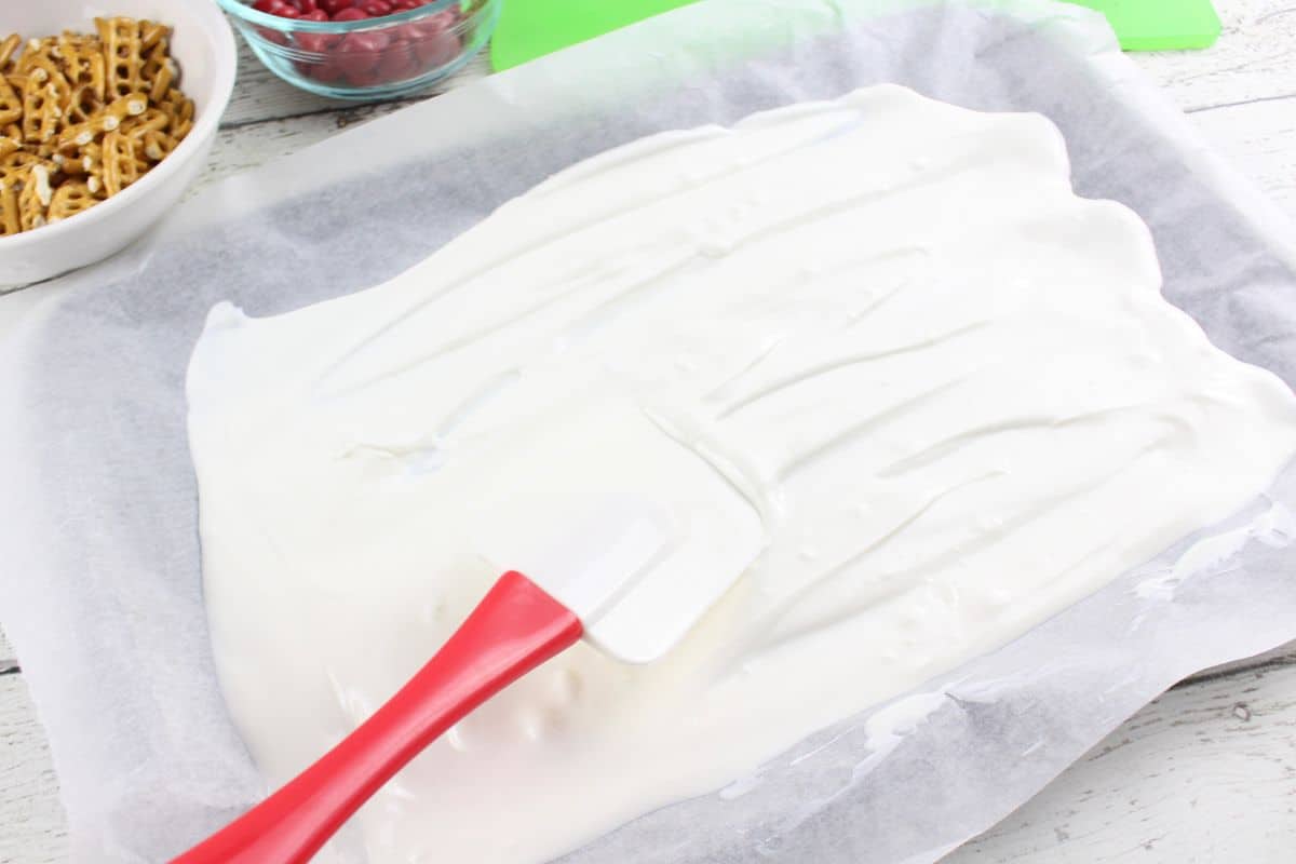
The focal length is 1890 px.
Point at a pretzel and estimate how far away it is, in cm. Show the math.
Location: (104, 121)
Edges: (58, 144), (148, 97)
Size in the image = sqrt((148 - 58)^2 + (144 - 97)^2) = 102 px
Actual size: about 2.9 cm
Distance = focal length * actual size / size in the image = 1890 * 2.9 / 102 = 53.7 cm
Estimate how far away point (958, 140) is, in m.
0.565
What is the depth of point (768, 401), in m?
0.502
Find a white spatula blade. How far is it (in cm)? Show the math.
Location: (620, 526)
Edges: (498, 469), (733, 580)
Size in the image = sqrt((733 - 498)^2 + (580 - 469)^2) = 260 px
Actual size: about 6.4 cm
Distance = focal length * actual size / size in the image = 1890 * 6.4 / 260 = 46.5 cm
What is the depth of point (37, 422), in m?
0.504
